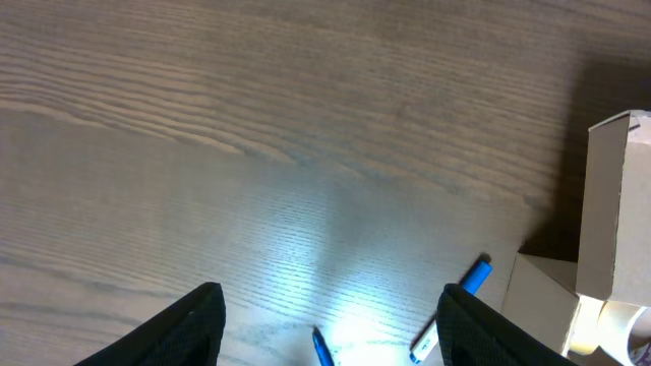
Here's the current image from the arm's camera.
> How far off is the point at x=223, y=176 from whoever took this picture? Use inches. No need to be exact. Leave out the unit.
14
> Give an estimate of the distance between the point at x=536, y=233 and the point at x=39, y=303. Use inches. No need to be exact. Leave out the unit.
24
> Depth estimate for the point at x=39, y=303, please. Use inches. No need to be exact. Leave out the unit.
16
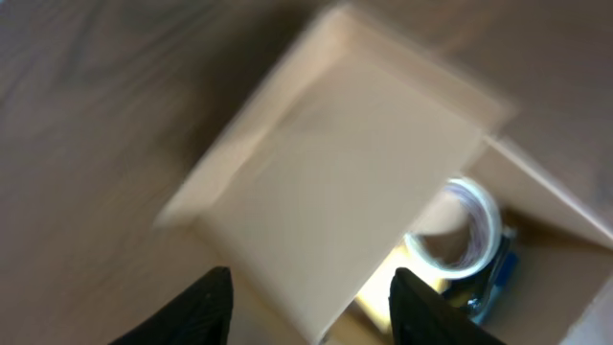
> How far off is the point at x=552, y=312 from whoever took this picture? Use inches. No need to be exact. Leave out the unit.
9
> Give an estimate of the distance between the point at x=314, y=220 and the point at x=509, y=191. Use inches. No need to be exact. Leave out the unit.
7
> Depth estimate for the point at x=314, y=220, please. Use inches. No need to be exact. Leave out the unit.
9
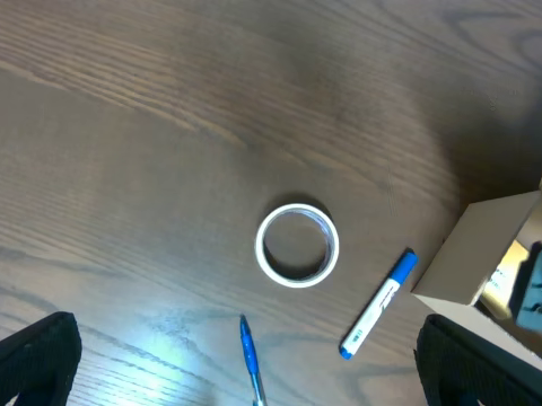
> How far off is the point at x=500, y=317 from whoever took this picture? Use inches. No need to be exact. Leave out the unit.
17
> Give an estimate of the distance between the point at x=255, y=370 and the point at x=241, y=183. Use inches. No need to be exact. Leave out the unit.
8
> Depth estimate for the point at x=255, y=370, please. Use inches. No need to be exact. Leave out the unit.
15
